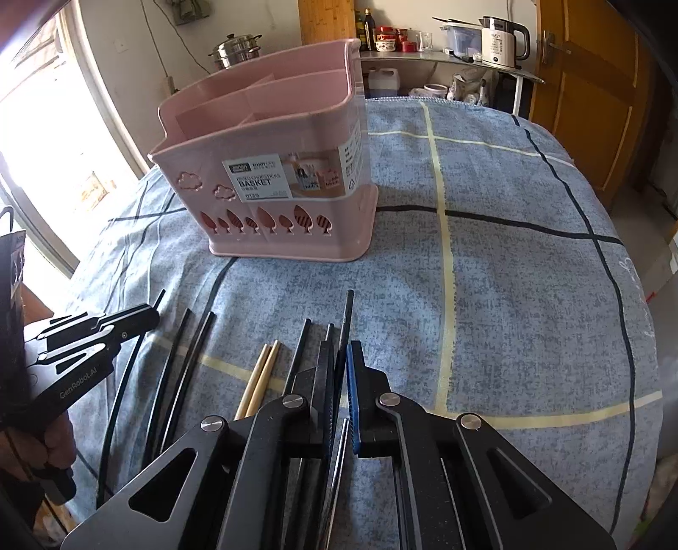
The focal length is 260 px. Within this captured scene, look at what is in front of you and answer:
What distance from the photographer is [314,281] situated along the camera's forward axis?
180 millimetres

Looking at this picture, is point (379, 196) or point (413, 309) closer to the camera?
point (413, 309)

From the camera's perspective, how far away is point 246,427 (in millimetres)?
66

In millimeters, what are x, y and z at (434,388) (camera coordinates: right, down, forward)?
(53, 57, 126)

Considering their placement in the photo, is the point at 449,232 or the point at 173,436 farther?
the point at 449,232

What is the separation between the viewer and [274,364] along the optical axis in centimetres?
15.2

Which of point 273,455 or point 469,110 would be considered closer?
point 273,455

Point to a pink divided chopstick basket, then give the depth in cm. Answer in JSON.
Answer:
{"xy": [271, 178], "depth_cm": 14.0}

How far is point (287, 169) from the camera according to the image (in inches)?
5.24

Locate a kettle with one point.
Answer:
(501,40)

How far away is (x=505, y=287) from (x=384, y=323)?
0.087m

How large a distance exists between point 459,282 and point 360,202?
0.279 feet

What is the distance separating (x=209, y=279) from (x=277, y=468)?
18.3cm

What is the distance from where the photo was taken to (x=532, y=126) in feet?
0.921

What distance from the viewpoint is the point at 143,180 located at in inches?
15.41

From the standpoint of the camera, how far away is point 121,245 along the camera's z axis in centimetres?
26.8

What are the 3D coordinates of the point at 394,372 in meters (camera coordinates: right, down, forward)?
(0.031, 0.049, 0.136)

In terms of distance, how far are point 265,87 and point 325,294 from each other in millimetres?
145

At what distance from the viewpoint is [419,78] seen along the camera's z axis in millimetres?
1058
